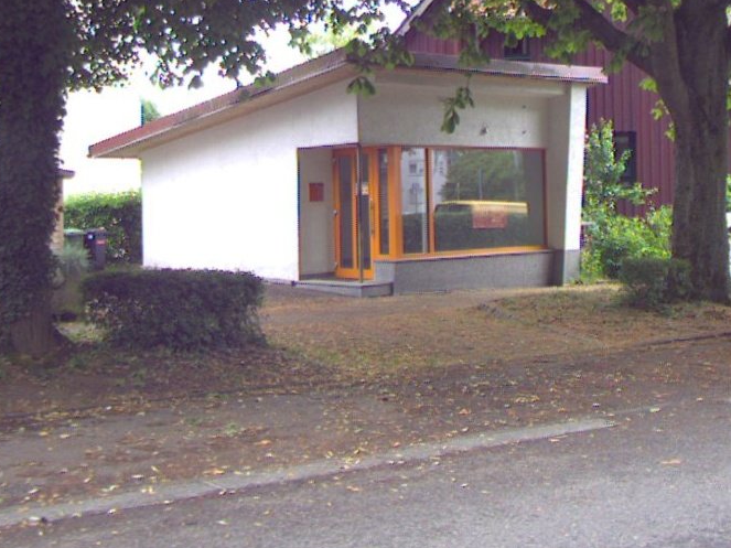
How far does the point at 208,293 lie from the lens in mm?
10382

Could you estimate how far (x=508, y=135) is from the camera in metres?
21.3

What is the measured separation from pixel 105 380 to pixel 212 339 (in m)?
1.81

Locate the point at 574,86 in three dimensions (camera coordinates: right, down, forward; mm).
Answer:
(4040, -3560, 21887)

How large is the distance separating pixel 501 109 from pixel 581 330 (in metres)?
8.52

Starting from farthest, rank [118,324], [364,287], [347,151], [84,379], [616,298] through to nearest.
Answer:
1. [347,151]
2. [364,287]
3. [616,298]
4. [118,324]
5. [84,379]

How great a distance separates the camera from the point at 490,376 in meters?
9.82

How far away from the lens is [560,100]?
21.8 meters

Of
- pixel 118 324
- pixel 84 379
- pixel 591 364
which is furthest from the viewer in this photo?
pixel 591 364

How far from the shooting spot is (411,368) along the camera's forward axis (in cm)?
1022

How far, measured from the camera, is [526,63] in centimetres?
2054

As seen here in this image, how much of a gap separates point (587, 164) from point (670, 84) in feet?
28.8

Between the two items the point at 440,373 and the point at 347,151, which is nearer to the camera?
the point at 440,373

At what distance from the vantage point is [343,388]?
353 inches

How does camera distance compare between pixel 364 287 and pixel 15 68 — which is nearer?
pixel 15 68

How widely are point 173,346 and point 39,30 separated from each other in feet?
9.81

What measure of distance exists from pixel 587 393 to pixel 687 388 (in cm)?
92

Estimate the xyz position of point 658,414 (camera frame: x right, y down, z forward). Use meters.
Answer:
(2.03, 0.94, 8.12)

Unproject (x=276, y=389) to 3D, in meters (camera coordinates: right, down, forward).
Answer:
(-0.75, 0.90, 8.94)

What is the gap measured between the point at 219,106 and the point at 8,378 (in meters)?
13.1

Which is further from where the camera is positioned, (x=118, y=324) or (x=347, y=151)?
(x=347, y=151)

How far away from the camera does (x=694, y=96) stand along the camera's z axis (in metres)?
15.9

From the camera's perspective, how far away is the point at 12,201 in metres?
8.77
